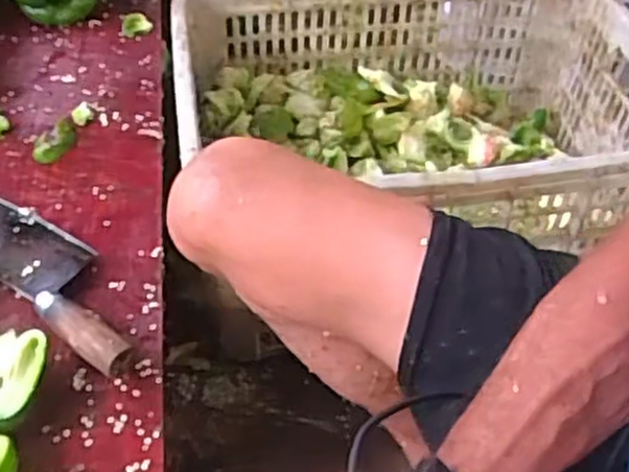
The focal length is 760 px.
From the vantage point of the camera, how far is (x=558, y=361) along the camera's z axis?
16.28 inches

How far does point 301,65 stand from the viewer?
0.999 metres

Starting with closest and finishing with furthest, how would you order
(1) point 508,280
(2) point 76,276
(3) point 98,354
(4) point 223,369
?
(1) point 508,280, (3) point 98,354, (2) point 76,276, (4) point 223,369

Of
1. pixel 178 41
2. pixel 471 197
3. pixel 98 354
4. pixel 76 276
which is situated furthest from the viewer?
pixel 178 41

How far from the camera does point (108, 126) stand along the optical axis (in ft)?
2.518

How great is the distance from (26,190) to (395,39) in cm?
51.0

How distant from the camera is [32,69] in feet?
2.646

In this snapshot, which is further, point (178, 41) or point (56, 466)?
point (178, 41)

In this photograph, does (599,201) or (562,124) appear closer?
(599,201)

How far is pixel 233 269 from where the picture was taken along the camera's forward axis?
1.800 feet

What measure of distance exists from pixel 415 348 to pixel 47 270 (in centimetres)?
32.0

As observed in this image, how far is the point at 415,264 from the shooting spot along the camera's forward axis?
1.700 feet

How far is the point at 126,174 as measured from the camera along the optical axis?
0.732 m

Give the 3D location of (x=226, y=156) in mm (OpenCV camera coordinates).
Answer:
(-65, -59, 554)

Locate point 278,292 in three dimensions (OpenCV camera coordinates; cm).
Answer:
(-2.6, 4.0, 54.3)

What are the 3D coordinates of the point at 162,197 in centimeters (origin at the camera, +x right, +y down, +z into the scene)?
(-14.4, -3.7, 71.9)

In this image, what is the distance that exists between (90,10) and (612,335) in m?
0.686

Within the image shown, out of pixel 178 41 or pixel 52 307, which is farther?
pixel 178 41

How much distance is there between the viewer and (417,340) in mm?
525

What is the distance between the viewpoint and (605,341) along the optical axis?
1.330 ft

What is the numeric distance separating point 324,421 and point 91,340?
371 mm

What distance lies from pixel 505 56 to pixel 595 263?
0.673 metres

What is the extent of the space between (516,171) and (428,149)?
0.845ft
